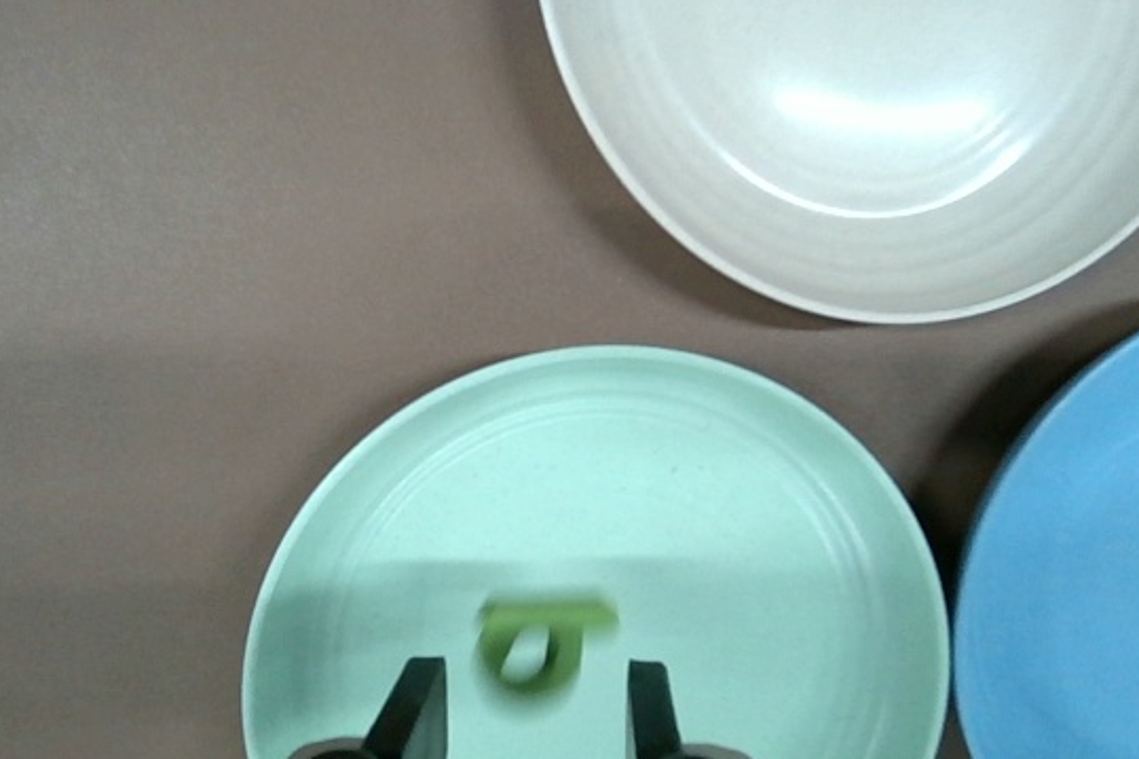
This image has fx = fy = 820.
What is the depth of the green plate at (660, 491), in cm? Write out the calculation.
Actual size ≈ 19.3 cm
Opposite edges: (248, 746), (909, 511)
Size in the image = √((909 − 248)² + (746 − 511)²) = 702 px
Distance = focal length × actual size ÷ size in the image = 820 × 19.3 ÷ 702 = 22.5 cm
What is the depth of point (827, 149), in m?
0.23
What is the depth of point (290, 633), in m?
0.22
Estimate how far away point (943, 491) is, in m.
0.26
